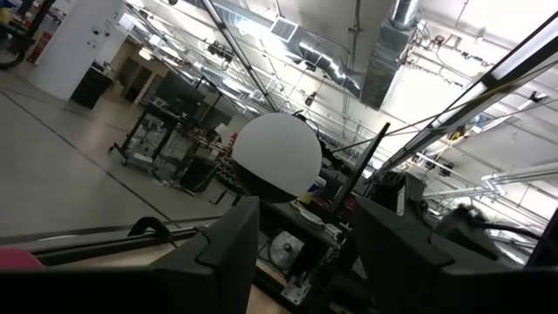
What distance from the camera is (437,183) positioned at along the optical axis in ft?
13.256

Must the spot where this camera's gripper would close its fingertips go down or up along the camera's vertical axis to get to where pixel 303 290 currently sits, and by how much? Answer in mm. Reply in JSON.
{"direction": "down", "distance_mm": 256}

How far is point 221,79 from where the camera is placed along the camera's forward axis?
4.217m

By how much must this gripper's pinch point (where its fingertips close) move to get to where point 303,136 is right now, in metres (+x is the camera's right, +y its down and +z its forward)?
(0.035, -0.061, 0.470)

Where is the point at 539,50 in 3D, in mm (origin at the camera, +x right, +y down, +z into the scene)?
(1529, -634, 1662)

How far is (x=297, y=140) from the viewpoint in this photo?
1.883ft

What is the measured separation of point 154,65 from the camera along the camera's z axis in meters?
4.515

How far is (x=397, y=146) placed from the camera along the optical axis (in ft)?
13.142

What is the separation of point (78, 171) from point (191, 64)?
247.2 centimetres

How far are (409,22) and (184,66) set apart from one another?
3.304 meters

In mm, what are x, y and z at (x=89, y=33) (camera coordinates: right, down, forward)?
(-2440, -1562, 3535)

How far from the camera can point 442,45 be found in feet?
8.178

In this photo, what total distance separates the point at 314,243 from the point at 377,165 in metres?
3.653

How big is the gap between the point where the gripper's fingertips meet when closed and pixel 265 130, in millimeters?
478

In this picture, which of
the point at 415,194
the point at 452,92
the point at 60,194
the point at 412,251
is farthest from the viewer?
the point at 452,92

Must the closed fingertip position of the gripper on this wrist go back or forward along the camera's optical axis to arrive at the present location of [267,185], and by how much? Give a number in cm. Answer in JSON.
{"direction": "forward", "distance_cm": 45.6}

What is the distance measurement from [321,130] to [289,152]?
3827 millimetres

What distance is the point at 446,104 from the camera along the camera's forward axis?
2.942 m

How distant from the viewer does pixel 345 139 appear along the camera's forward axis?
4.400 metres

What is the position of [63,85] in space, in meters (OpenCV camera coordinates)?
(-2.830, -0.919, 3.610)

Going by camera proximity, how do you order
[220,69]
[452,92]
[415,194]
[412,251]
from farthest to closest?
1. [220,69]
2. [452,92]
3. [415,194]
4. [412,251]

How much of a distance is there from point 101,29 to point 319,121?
3155 mm

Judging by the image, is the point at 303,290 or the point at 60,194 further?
the point at 60,194

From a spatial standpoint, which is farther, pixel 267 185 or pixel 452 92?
pixel 452 92

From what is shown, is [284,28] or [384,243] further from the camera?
[284,28]

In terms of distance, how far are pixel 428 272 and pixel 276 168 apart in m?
0.504

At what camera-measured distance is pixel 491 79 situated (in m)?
2.152
